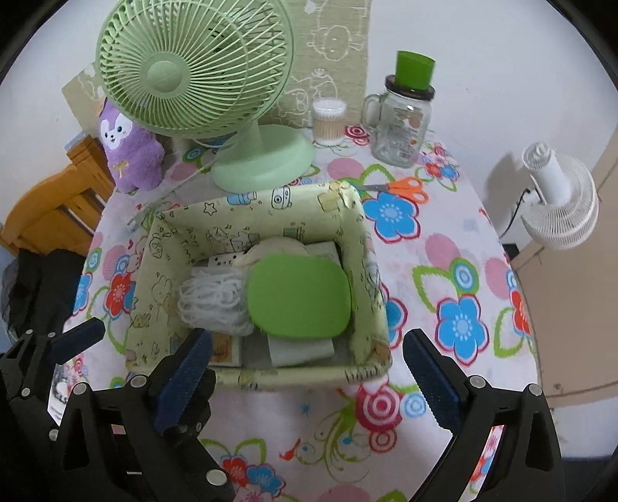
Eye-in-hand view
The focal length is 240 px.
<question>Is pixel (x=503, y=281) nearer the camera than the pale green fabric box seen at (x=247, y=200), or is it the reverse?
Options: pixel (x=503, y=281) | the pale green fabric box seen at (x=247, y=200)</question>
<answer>the pale green fabric box seen at (x=247, y=200)</answer>
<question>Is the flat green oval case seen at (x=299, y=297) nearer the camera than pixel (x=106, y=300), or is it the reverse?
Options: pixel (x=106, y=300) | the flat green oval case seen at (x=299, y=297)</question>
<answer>the flat green oval case seen at (x=299, y=297)</answer>
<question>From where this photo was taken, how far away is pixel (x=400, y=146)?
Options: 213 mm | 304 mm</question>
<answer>304 mm</answer>
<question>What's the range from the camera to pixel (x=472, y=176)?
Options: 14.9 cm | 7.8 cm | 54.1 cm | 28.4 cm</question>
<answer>54.1 cm</answer>
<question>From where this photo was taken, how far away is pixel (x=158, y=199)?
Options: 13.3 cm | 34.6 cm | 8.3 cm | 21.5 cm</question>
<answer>34.6 cm</answer>
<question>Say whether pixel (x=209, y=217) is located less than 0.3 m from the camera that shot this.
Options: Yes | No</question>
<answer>Yes</answer>
